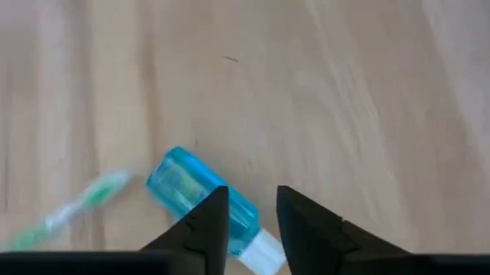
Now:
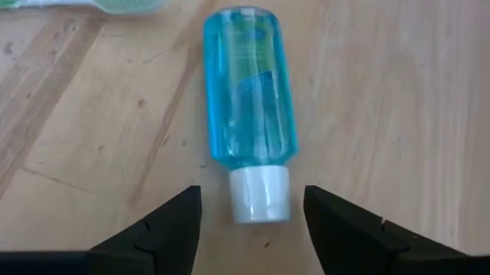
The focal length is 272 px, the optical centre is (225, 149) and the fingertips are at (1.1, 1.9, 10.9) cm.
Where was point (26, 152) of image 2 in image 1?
out of view
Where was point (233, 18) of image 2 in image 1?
[161, 174]
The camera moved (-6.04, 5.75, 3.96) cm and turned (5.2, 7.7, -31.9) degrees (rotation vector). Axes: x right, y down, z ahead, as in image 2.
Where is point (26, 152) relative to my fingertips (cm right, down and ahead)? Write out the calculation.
In image 1: out of view, so can't triangulate
Depth by eye: about 10.8 cm
Right of the camera = (x - centre x) * depth / focal length = (26 - 225) * 10.8 / 272 = -7.9 cm
Down from the camera = (y - centre y) * depth / focal length = (152 - 149) * 10.8 / 272 = 0.1 cm
Offset = (right, down, depth) - fingertips = (-7.9, 0.1, 10.8) - (1.1, 1.9, 10.9) = (-9.0, -1.8, -0.1) cm
Between the fingers? no
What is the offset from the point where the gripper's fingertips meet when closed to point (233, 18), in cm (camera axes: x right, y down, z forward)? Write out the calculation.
In image 1: (161, 174)
Lens distortion: small
Corrected for the turn = (161, 174) rotated by (-5.2, -7.7, 31.9) degrees = (112, 150)
Parallax in y = 150 - 18 = 132 px
Pixels from centre = 150 - 149 = 1 px
Depth = (focal length * move down - pixels from centre * move ahead) / parallax = (272 * 5.75 - 1 * 3.96) / 132 = (1564 - 3.96) / 132 = 1560.04 / 132 = 11.8 cm
Right of the camera = (x - centre x) * depth / focal length = (233 - 225) * 11.8 / 272 = 0.3 cm
Down from the camera = (y - centre y) * depth / focal length = (18 - 149) * 11.8 / 272 = -5.7 cm
Offset = (right, down, depth) - fingertips = (0.3, -5.7, 11.8) - (1.1, 1.9, 10.9) = (-0.8, -7.6, 0.9) cm
Between the fingers? no
